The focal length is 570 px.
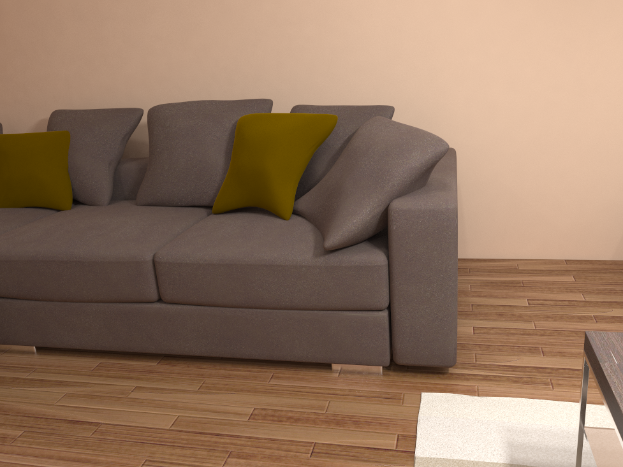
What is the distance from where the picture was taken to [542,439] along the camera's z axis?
75.7 inches

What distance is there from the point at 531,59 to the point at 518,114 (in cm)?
31

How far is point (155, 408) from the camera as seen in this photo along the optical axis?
7.53 feet

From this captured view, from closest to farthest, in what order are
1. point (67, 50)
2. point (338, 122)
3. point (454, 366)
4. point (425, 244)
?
point (425, 244)
point (454, 366)
point (338, 122)
point (67, 50)

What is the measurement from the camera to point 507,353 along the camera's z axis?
2485 mm

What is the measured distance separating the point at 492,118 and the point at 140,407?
2462 millimetres

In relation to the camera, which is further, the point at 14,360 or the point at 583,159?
the point at 583,159

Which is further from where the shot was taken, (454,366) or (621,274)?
(621,274)

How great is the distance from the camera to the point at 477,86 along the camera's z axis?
3.29 meters

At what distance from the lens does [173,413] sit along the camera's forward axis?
225 cm

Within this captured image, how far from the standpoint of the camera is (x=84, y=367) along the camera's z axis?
2.66 metres

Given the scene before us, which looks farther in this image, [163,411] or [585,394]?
[163,411]

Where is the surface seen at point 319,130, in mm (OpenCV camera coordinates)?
(37, -490, 2682)

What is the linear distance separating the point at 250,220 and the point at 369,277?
0.76m

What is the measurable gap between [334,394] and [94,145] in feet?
7.02

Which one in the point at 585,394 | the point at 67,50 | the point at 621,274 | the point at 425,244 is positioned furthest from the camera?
the point at 67,50

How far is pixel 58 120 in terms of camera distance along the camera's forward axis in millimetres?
3590

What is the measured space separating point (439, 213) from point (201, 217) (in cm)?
138

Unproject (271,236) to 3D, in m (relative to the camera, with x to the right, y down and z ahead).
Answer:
(-0.17, 0.01, 2.48)

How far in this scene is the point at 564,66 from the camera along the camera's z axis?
10.3 ft

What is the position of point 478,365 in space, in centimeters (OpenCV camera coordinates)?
(71, 56, 241)

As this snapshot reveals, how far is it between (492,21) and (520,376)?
1.98 m

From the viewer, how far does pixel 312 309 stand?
7.72ft
